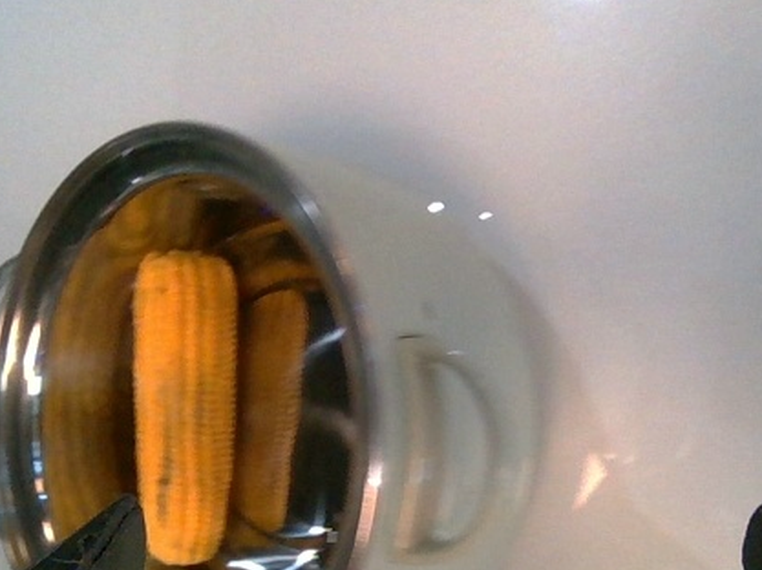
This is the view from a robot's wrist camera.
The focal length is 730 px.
(1) In the left-right direction, how far is the corn near column 187, row 291 from the fingers? A rough figure will do.
Solution: Best guess: 0.10 meters to the left.
(2) Suppose you drive the end effector forward by 0.1 meters. Would you still come up short of the corn near column 187, row 291?
Solution: yes
